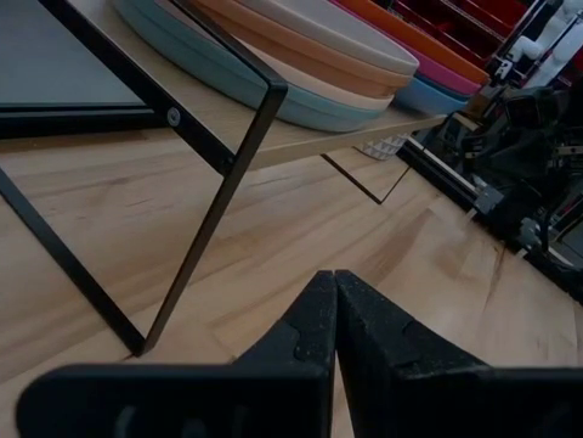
How much further away from here is the spot at pixel column 569, row 185 than the spot at pixel column 235, row 331?
=> 34.0cm
Can you tell how far the spot at pixel column 573, row 280 is from the camera?
=> 67.0cm
At what distance from the camera does the spot at pixel column 157, row 166 appear?
=> 37.8cm
